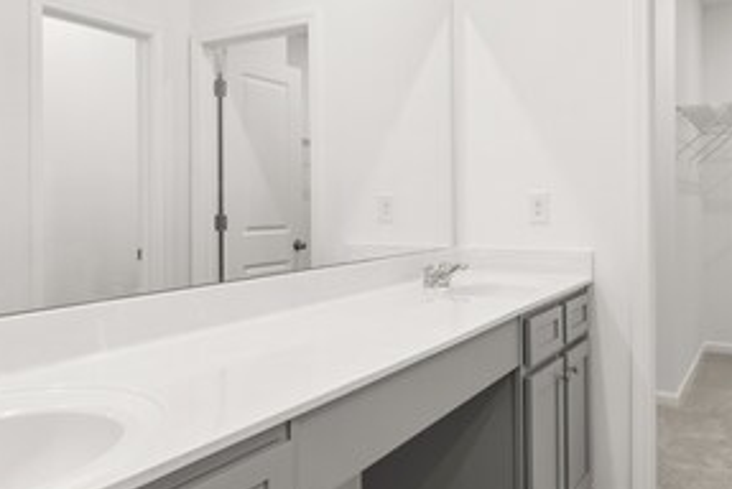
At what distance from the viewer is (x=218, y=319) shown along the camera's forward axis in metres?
1.67

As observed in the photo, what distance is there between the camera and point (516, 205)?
2.66 metres

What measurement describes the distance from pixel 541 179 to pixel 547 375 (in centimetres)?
80

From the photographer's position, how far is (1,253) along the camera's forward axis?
124cm

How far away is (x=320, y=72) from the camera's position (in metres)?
2.02

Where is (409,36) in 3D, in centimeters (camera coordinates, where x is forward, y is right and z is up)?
(248, 15, 75)

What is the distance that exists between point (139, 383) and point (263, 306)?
65 cm

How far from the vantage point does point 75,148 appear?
1372mm

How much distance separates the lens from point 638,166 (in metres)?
2.40

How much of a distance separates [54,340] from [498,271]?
175cm

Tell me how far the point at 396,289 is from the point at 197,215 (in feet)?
2.86

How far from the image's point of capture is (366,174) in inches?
89.2

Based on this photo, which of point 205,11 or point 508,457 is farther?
point 508,457

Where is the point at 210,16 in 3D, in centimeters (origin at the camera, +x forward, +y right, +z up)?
(164, -37, 55)

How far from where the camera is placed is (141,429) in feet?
3.10

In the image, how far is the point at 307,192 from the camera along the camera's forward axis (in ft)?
6.62

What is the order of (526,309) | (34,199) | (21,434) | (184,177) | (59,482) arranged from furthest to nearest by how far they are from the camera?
(526,309) > (184,177) > (34,199) > (21,434) > (59,482)

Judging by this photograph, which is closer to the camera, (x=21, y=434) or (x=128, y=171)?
(x=21, y=434)

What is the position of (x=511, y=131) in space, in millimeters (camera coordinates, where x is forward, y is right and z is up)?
(2643, 545, 434)

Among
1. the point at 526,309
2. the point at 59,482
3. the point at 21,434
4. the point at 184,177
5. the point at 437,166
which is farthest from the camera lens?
the point at 437,166

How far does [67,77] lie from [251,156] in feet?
1.81

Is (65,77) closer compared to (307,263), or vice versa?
(65,77)

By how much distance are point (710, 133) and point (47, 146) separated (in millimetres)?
4487
